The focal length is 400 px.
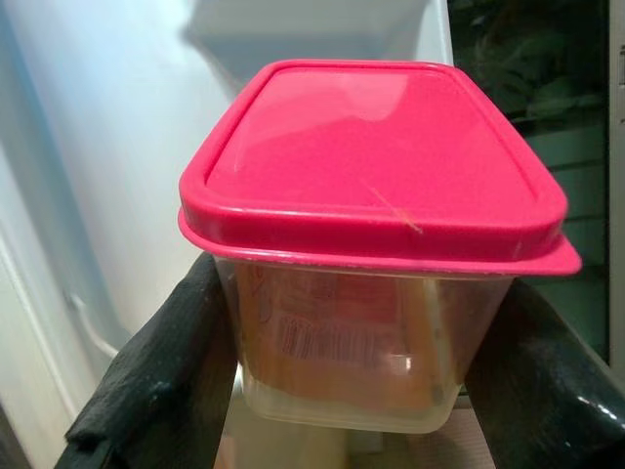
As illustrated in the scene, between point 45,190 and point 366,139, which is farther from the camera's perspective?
point 45,190

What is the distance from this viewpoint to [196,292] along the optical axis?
7.2 cm

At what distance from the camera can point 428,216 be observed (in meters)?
0.06

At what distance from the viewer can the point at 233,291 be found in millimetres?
74

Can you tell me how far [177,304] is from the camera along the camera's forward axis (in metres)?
0.07

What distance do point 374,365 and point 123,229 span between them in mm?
209

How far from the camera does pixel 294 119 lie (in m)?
0.09

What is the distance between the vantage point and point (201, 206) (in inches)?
2.31

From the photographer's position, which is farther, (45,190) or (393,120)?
(45,190)

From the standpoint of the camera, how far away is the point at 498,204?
0.198ft

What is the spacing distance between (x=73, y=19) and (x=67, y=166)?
80 mm

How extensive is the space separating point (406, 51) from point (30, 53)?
0.23m

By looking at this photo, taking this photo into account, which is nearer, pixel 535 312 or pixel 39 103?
pixel 535 312

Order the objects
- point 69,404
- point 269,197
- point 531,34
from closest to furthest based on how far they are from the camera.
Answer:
point 269,197, point 69,404, point 531,34

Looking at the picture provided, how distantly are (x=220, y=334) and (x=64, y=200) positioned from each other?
20.7 cm

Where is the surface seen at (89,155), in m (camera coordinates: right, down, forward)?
(-0.133, -0.046, 0.232)

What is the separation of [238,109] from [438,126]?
4.4cm

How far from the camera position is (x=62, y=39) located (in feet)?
0.71

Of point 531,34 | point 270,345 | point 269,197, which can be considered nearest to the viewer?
point 269,197

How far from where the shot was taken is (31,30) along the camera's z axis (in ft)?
0.69

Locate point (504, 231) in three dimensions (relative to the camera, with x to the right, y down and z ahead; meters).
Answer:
(0.027, 0.000, 0.056)

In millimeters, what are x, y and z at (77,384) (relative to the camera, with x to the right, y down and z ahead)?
(-127, 80, 211)

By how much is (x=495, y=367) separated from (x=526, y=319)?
0.01m
